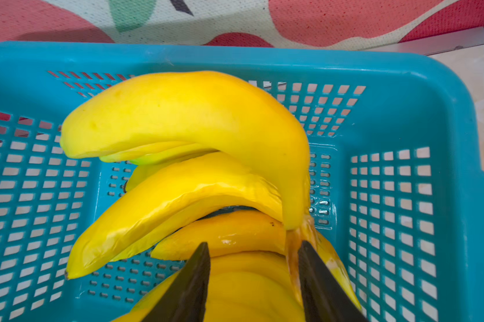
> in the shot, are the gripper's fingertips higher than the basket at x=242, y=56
no
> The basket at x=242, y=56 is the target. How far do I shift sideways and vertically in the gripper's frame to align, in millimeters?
left by 7, up by 79
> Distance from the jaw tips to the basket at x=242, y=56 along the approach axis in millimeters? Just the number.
72
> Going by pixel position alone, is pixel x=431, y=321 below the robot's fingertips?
yes
